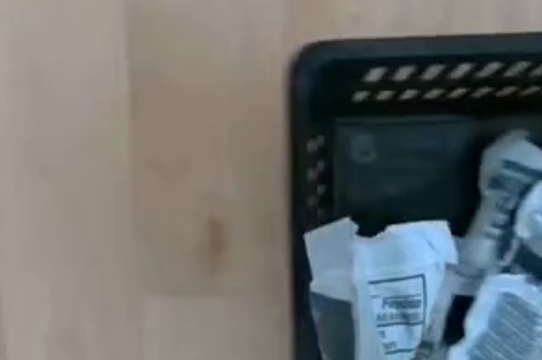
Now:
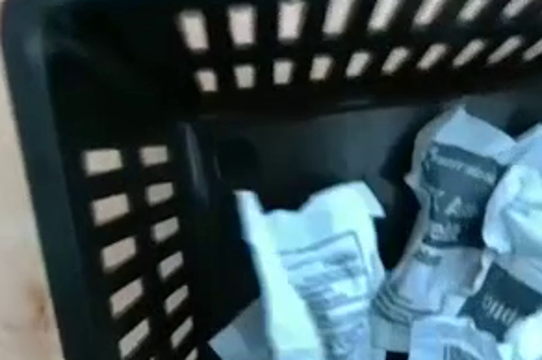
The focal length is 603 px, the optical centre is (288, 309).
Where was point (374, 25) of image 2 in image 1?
[479, 75]
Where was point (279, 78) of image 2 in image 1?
[403, 96]
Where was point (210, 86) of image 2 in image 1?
[360, 98]
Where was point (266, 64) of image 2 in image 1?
[401, 90]
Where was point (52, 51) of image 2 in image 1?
[311, 88]
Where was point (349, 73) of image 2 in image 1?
[449, 96]
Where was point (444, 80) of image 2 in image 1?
[509, 104]
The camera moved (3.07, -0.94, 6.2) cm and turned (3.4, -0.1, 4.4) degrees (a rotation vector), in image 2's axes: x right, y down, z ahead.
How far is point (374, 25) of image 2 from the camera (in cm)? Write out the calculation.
Same point in image 1: (479, 75)
Lens distortion: small
Without the rotation = (479, 75) rotated by (-3.4, 0.1, -4.4) degrees = (459, 102)
Parallax in x = 459 − 374 = 85 px
Pixels from centre = 459 − 288 = 171 px
Depth = (focal length × move right − pixels from centre × move ahead) ÷ parallax = (603 × 3.07 − 171 × 6.2) ÷ 85 = (1851.21 − 1060.2) ÷ 85 = 791.01 ÷ 85 = 9.3 cm
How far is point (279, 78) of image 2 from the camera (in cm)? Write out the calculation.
Same point in image 1: (403, 96)
Lens distortion: small
Without the rotation = (403, 96) rotated by (-3.4, 0.1, -4.4) degrees = (387, 127)
Parallax in x = 387 − 279 = 108 px
Pixels from centre = 387 − 288 = 99 px
Depth = (focal length × move right − pixels from centre × move ahead) ÷ parallax = (603 × 3.07 − 99 × 6.2) ÷ 108 = (1851.21 − 613.8) ÷ 108 = 1237.41 ÷ 108 = 11.5 cm
